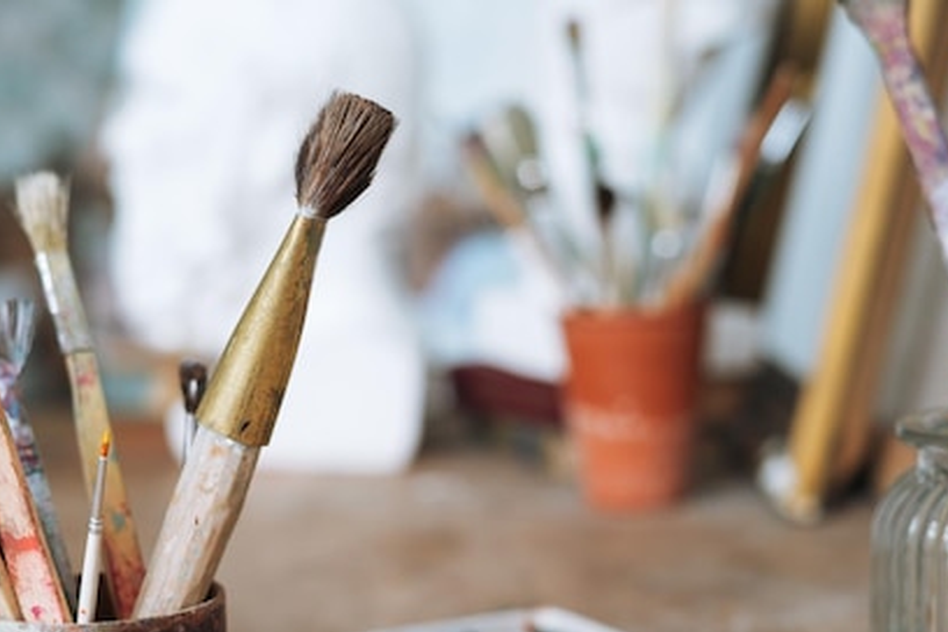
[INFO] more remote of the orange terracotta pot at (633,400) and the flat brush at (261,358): the orange terracotta pot
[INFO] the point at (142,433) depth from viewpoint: 5.6 ft
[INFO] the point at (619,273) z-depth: 4.4 ft
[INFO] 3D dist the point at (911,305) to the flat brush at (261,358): 2.4 ft
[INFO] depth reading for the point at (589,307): 4.5 ft
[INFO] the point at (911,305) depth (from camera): 4.4 ft
